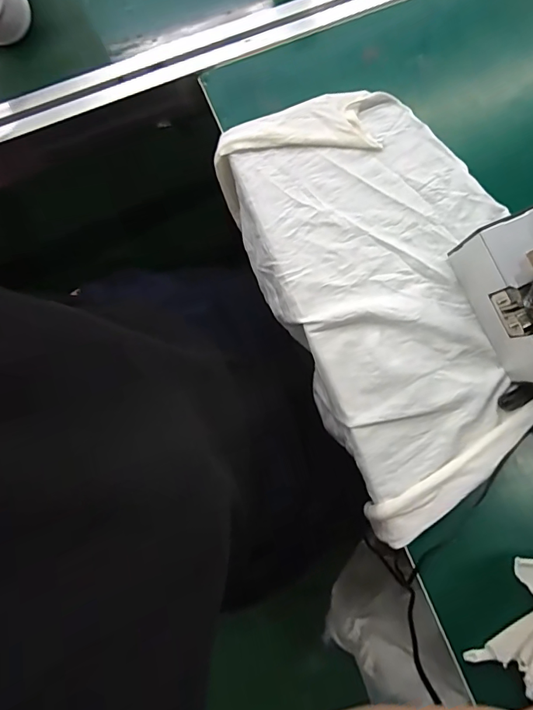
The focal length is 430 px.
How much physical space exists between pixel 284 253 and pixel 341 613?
2.491 feet

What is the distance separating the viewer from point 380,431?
37.2cm

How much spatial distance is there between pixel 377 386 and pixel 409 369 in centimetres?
3.2

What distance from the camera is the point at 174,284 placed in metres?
0.52

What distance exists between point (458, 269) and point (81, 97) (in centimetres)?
38.9

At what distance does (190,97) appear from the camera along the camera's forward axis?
16.33 inches

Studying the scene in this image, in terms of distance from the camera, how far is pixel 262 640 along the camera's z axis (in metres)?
1.09

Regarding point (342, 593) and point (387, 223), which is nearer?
point (387, 223)

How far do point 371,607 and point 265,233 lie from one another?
73.0cm

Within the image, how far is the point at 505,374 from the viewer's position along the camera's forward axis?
0.35 m

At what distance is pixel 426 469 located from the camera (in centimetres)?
36.3

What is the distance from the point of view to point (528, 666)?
344 millimetres

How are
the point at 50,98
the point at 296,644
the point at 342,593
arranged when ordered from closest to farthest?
the point at 50,98 < the point at 342,593 < the point at 296,644

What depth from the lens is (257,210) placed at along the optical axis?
384mm

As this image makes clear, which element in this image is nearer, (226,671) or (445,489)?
(445,489)

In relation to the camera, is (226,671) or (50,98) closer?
(50,98)

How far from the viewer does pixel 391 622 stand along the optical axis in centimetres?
80.2

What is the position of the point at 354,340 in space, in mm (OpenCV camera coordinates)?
(81, -17, 374)

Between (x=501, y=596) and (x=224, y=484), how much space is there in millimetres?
246

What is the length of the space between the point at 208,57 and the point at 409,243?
26.8cm

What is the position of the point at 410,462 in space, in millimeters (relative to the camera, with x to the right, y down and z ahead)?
(125, 84, 368)

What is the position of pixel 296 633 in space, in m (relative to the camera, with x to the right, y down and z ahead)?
(0.086, 0.582, 1.067)

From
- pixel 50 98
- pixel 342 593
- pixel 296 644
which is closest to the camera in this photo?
pixel 50 98
